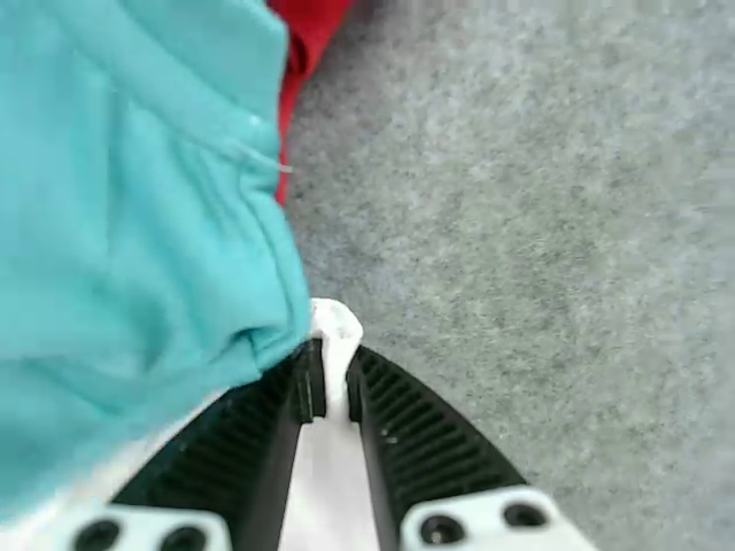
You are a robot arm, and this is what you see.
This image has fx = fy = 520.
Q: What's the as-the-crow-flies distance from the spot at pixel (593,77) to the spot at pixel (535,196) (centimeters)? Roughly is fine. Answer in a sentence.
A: The estimated distance from the spot at pixel (535,196) to the spot at pixel (593,77) is 3 centimetres.
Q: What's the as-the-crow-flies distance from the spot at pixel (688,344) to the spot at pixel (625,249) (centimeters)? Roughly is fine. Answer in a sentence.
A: The estimated distance from the spot at pixel (625,249) to the spot at pixel (688,344) is 5 centimetres.
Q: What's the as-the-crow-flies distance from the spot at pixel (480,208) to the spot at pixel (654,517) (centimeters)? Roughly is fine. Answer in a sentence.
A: The estimated distance from the spot at pixel (654,517) to the spot at pixel (480,208) is 14 centimetres.
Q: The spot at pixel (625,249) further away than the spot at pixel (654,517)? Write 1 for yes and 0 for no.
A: 0
